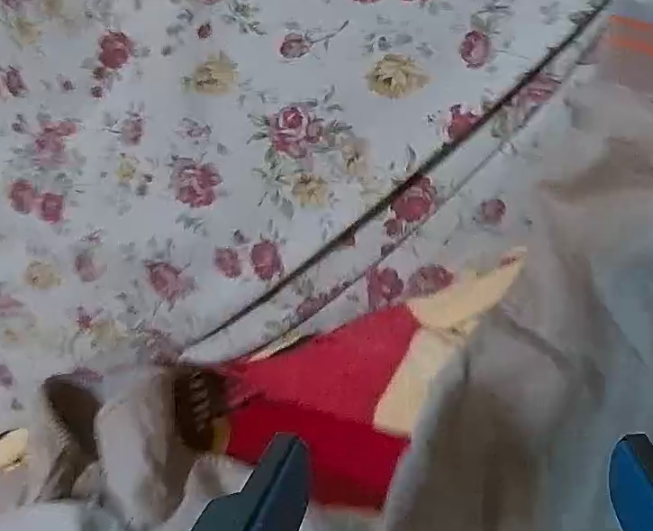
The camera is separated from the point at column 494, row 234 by 10.9 inches.
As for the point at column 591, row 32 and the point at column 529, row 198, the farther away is the point at column 529, row 198.
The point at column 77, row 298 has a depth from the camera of 13.4 inches.
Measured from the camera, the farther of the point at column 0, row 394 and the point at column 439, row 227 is the point at column 0, row 394.
